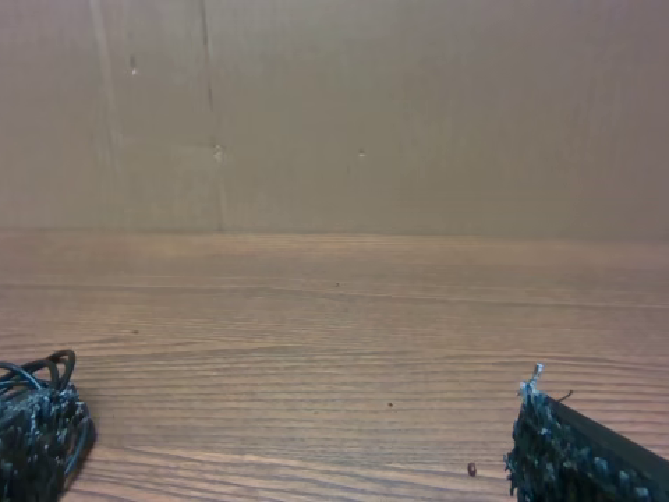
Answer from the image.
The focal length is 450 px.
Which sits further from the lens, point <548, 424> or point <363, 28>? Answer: point <363, 28>
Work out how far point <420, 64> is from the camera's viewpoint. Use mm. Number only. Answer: 543
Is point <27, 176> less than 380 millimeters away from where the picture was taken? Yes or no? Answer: No
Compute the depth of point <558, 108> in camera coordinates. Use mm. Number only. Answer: 558
